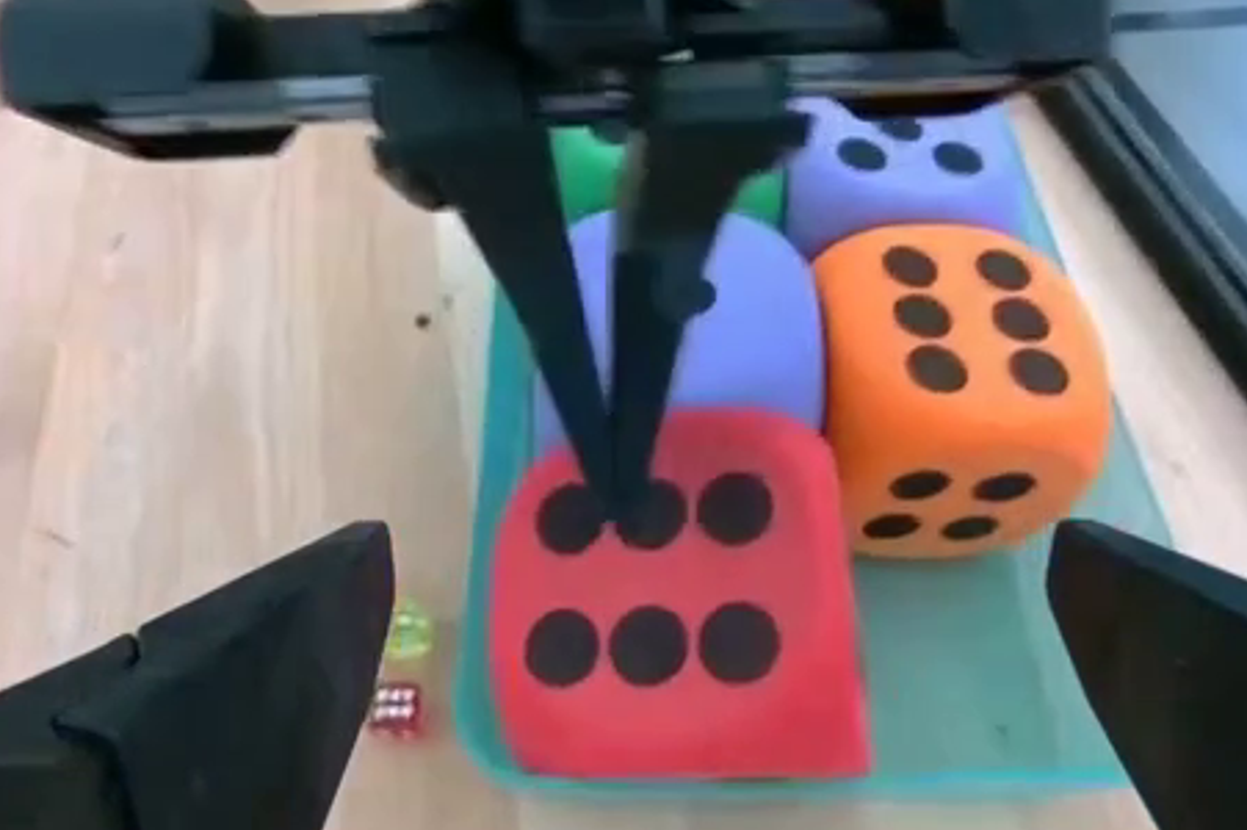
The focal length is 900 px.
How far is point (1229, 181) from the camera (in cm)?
173.0
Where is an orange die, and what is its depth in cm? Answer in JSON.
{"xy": [958, 388], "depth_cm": 23.5}
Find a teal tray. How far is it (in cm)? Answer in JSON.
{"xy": [977, 665], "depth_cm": 27.8}
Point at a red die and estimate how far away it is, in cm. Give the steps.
Pixel: (684, 629)
Edges: (680, 413), (680, 776)
Apparent size = 776 - 413 = 363 px
True size ≈ 7.7 cm
Depth = focal length * true size / apparent size = 900 * 7.7 / 363 = 19.1 cm
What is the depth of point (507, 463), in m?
0.307
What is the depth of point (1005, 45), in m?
0.149
